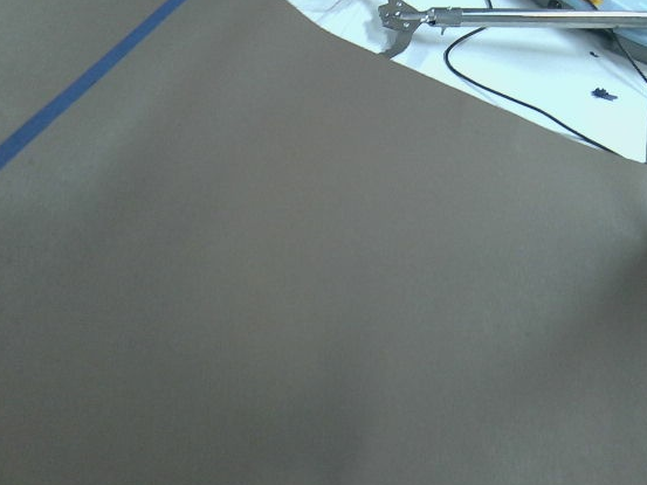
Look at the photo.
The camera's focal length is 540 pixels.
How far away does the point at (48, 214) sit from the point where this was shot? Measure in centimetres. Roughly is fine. Estimated at 26 cm.
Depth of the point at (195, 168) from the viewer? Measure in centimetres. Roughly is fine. Depth: 29 cm.
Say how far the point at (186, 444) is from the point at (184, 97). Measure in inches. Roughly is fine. Around 8 in, point to point.
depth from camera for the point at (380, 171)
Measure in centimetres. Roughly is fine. About 32 cm.
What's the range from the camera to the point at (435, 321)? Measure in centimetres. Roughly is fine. Its depth is about 26 cm.
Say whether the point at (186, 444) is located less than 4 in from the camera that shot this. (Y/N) N.
